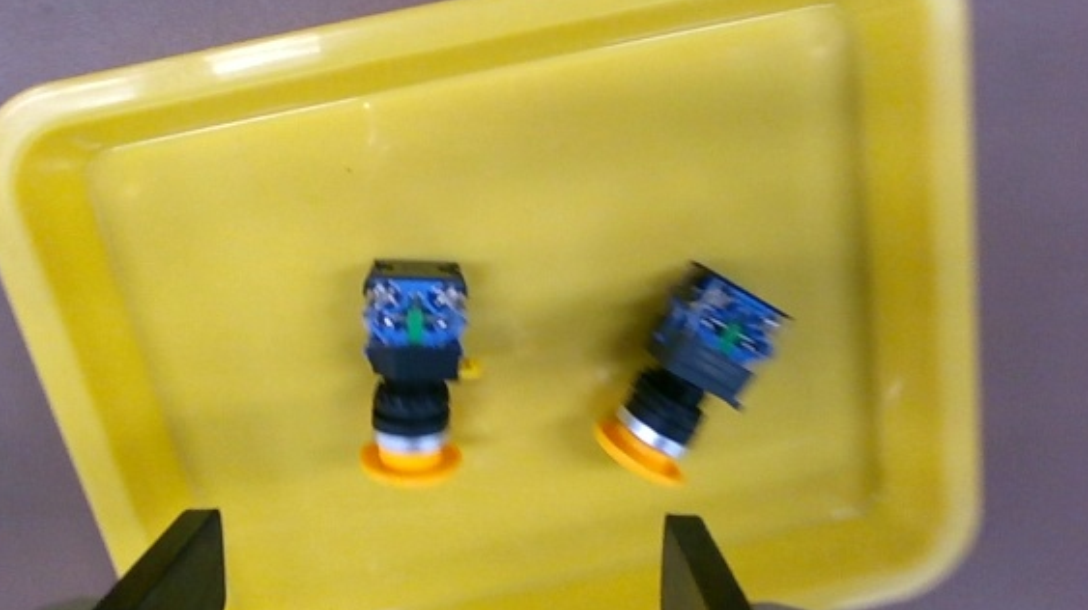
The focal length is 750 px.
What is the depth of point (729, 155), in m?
0.285
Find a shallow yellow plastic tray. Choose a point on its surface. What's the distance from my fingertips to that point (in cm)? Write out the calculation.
Where the fingertips would meet: pixel (450, 529), depth ≈ 16.4 cm
Shallow yellow plastic tray: pixel (746, 109), depth ≈ 28.1 cm
Ahead = object depth - fingertip depth = 28.1 - 16.4 = 11.7 cm
Right of the fingertips ≈ 10.4 cm
Down from the fingertips ≈ -11.6 cm
Distance = sqrt(ahead^2 + right^2 + down^2) = sqrt(11.7^2 + 10.4^2 + (-11.6)^2) = 19.5 cm
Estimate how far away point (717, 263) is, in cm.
29.6
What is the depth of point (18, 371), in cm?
28.5
